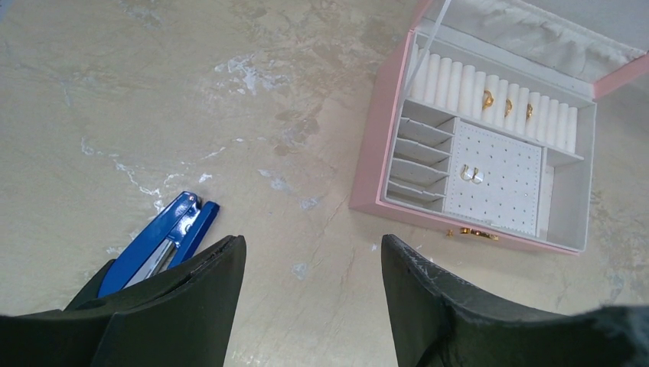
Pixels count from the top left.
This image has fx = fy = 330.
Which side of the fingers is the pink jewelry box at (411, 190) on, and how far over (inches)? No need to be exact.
Roughly 3 in right for the pink jewelry box at (411, 190).
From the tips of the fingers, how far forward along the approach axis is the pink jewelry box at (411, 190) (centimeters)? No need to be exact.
It's 11 cm.
